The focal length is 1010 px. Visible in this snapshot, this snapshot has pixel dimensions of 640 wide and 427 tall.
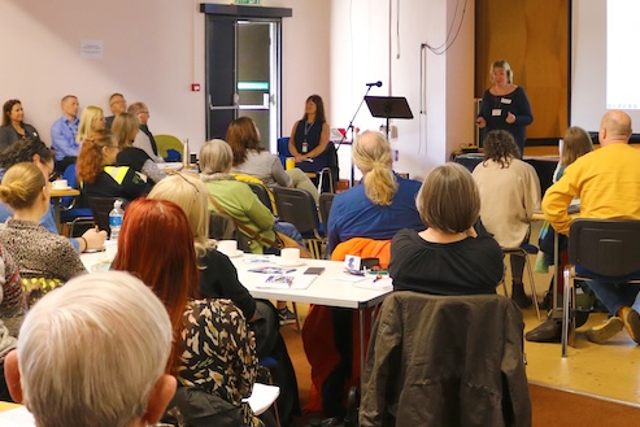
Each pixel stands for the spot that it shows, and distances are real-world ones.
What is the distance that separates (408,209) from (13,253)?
225cm

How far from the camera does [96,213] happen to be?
6700mm

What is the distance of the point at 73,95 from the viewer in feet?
36.7

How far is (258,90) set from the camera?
42.5ft

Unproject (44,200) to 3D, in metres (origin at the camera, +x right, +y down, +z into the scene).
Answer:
(-1.05, -0.05, 3.99)

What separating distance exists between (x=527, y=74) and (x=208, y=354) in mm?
11169

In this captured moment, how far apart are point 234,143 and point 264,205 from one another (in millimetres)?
1259

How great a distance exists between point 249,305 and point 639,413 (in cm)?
213

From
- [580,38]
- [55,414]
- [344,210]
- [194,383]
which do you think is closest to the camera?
[55,414]

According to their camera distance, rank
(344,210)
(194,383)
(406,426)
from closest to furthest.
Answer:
(194,383), (406,426), (344,210)

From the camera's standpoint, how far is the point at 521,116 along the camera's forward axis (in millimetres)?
10153

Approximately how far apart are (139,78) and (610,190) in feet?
23.5

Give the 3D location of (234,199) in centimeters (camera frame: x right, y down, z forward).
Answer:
(-46, -8, 558)

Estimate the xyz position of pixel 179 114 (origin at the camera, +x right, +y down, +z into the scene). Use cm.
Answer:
(-166, -118, 1213)

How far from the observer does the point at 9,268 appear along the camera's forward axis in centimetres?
328

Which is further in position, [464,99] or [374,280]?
[464,99]

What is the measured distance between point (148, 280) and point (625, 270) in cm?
352

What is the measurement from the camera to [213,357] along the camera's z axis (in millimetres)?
2801

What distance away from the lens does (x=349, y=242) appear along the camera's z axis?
205 inches

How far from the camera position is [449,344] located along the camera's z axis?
3766 mm

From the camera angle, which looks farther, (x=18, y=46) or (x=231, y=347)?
(x=18, y=46)

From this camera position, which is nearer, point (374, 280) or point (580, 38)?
point (374, 280)

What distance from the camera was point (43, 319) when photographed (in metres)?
1.46
